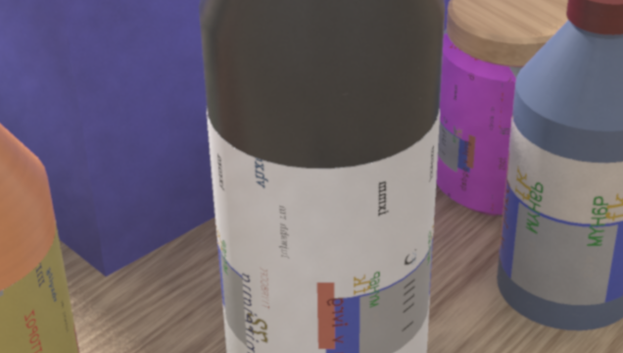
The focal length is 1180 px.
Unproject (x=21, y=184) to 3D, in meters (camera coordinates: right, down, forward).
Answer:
(-0.091, 0.003, 0.373)

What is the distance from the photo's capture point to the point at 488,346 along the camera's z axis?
50.7 centimetres

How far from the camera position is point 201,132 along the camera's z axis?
55.3 cm

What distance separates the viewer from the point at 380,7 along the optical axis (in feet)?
1.103

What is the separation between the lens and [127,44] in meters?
0.499

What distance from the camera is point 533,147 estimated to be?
1.555 feet

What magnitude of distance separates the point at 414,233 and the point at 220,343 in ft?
0.501

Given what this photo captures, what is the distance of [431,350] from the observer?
0.506m

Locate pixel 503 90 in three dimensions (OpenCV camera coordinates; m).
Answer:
(0.087, -0.039, 0.533)

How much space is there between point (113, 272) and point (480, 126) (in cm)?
18.3

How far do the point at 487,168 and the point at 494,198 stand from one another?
18mm

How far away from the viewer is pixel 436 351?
505 millimetres

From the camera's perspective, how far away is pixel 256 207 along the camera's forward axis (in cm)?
37.3

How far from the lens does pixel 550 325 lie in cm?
51.5

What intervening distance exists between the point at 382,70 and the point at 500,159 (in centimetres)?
22.5

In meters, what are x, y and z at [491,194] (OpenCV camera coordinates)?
(0.086, 0.009, 0.567)
